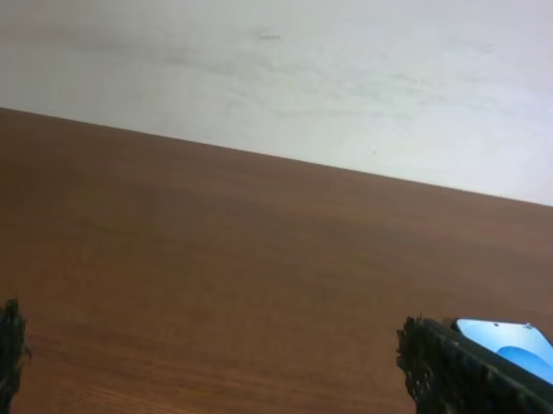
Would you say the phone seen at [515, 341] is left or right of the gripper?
Looks like right.

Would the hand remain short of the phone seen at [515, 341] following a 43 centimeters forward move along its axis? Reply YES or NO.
NO.

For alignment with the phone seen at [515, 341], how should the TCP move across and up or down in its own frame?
Move 25.0 centimeters right and 19.2 centimeters down.

